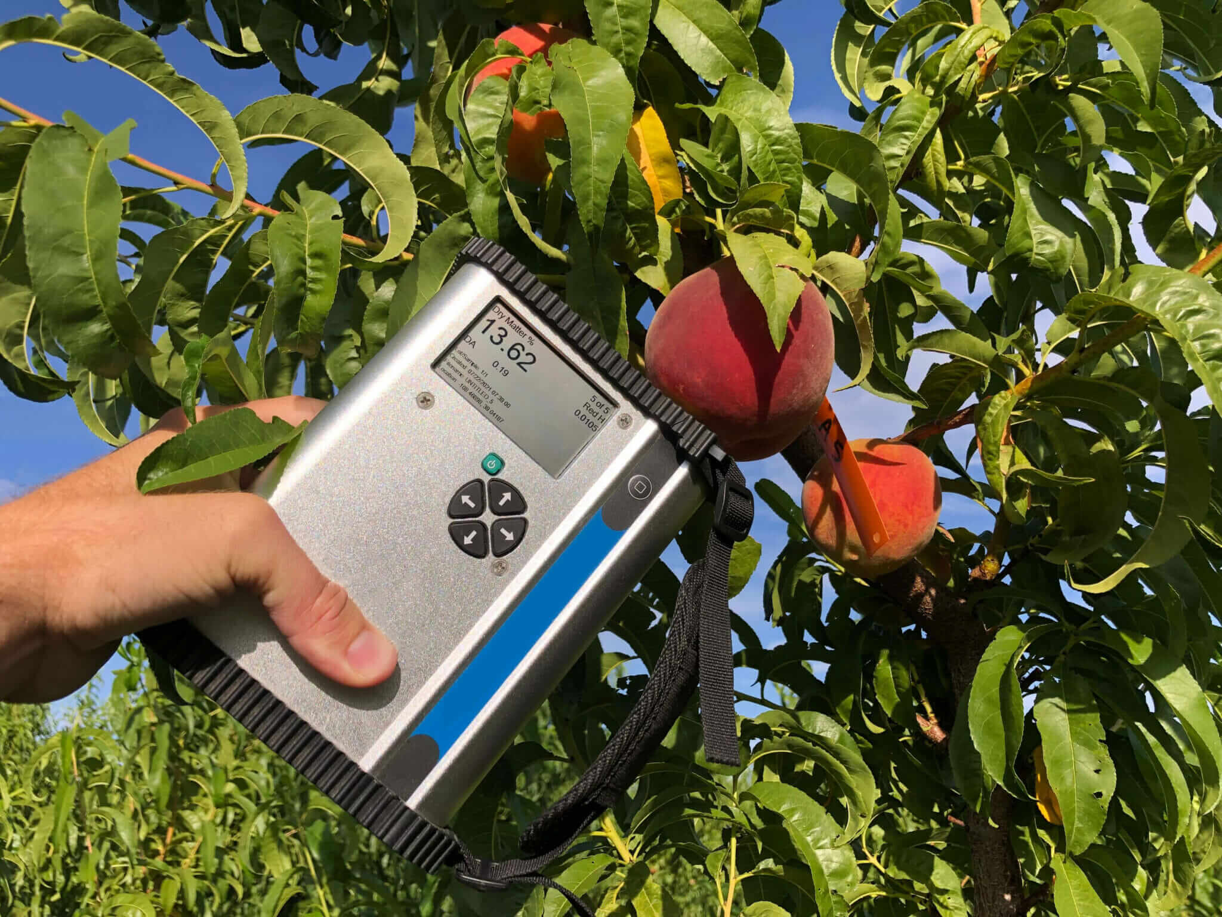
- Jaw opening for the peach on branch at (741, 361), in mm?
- About 74 mm.
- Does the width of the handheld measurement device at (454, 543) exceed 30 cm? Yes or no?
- No.
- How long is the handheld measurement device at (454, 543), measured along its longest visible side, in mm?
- About 193 mm.
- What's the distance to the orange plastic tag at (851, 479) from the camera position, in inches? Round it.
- About 27 in.
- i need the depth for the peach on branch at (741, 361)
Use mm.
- About 578 mm.
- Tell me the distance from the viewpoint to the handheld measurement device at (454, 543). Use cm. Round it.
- About 54 cm.
